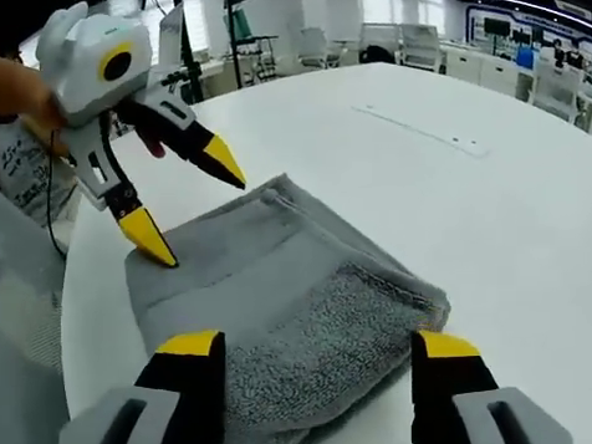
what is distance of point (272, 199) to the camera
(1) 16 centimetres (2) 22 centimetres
(2) 22 centimetres
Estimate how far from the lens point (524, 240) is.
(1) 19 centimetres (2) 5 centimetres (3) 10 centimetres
(1) 19 centimetres
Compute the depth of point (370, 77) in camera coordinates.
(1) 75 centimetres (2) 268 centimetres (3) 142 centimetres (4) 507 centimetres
(1) 75 centimetres
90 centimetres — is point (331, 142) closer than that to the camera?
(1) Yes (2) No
(1) Yes
